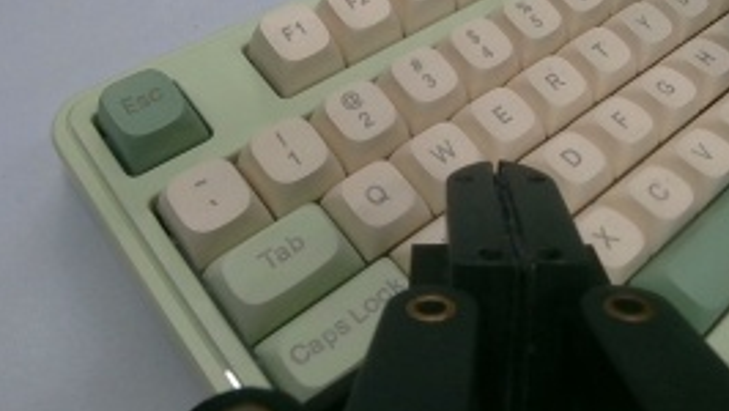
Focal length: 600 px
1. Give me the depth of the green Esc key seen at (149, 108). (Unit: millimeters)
127 mm
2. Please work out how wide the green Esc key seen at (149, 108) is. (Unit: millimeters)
21 mm
